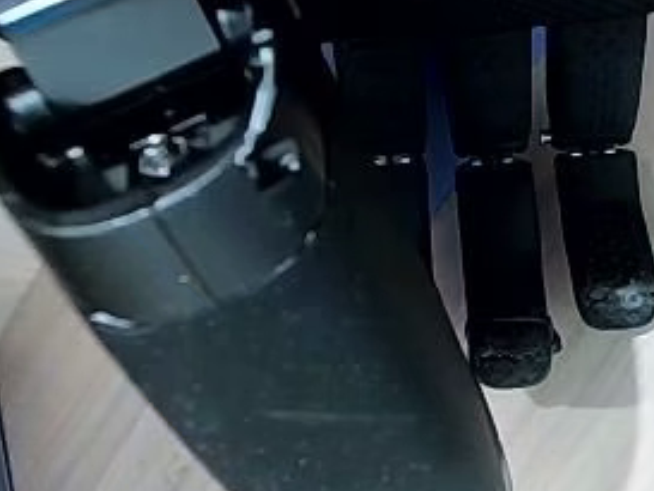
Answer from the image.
What depth would a depth sensor at the camera report for the surface at (559, 408)?
A) 5.1 inches
B) 7.2 inches
=> A
For this image, is the surface at (549, 147) less than 3 inches away from the camera?
A) No
B) Yes
=> A
Could you estimate how far the surface at (216, 401) is from the camera?
A) 1.6 inches
B) 0.7 inches
C) 2.5 inches
D) 1.0 inches
=> C
How far into the scene is the surface at (554, 123), counting from the camera?
A) 3.0 inches
B) 5.1 inches
=> B
What's the distance to the surface at (386, 477) from the camera position?
A) 0.8 inches
B) 0.5 inches
C) 2.7 inches
D) 1.5 inches
=> C
Does the surface at (63, 458) appear closer to the camera than the surface at (394, 336) in this picture?
A) Yes
B) No
=> B
